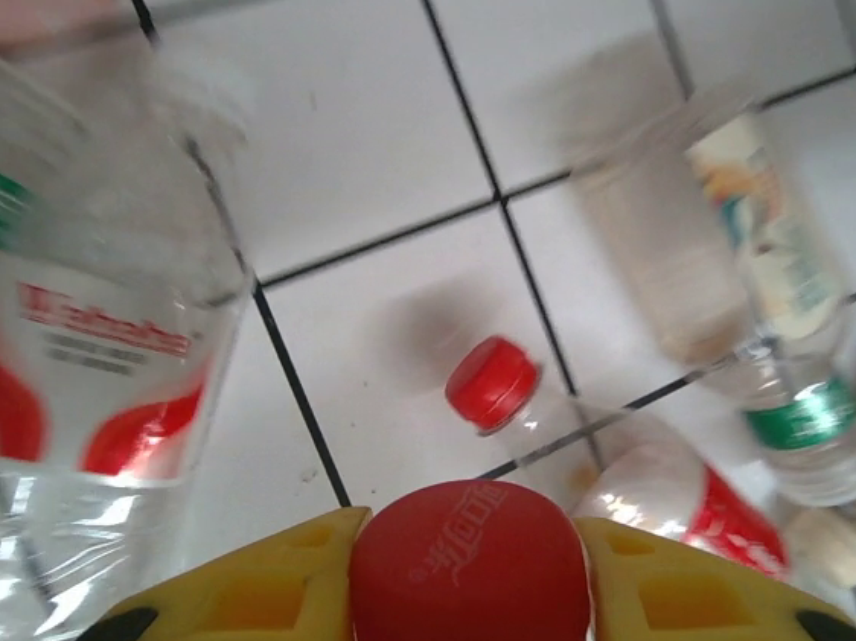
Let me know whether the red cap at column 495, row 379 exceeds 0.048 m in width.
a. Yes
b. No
b.

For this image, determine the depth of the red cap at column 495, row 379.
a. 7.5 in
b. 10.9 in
a.

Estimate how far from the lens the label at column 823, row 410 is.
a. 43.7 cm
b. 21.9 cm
b.

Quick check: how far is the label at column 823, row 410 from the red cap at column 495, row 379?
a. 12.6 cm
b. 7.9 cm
a.

